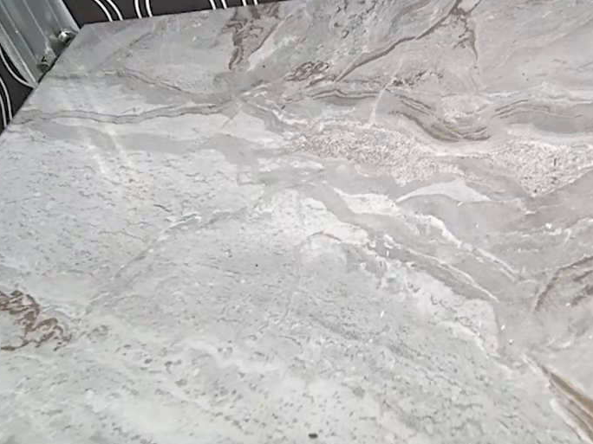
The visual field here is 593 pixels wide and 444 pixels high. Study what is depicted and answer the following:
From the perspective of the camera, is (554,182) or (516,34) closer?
(554,182)

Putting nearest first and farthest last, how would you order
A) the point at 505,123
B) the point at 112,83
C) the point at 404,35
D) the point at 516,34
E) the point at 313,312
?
1. the point at 313,312
2. the point at 505,123
3. the point at 516,34
4. the point at 404,35
5. the point at 112,83

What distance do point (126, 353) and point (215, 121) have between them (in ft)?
0.439

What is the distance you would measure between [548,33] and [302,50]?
138 millimetres

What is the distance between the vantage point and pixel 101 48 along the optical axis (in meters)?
0.407

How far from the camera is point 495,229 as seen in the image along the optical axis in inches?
8.51

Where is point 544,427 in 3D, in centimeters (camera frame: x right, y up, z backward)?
(7.4, -5.7, -15.9)

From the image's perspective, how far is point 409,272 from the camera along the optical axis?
0.213 m

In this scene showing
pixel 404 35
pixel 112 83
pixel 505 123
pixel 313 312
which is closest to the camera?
pixel 313 312

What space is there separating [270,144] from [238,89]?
55 millimetres

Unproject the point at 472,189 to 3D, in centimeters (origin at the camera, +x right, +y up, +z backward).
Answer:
(7.5, 1.3, -23.5)

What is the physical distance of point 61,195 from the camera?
0.988 ft

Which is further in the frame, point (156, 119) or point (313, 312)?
point (156, 119)

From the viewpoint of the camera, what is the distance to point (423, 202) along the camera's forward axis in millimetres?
237

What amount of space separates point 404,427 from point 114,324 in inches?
4.70

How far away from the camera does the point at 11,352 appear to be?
0.775 ft

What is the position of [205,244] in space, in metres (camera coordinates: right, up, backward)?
(-0.035, -0.010, -0.252)

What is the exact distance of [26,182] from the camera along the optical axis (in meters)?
0.316

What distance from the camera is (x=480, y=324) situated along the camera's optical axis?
0.189 metres

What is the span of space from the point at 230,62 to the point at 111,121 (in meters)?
0.073

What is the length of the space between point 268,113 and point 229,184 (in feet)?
0.170

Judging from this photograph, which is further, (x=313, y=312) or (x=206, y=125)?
(x=206, y=125)

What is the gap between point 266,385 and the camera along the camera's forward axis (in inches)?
7.70
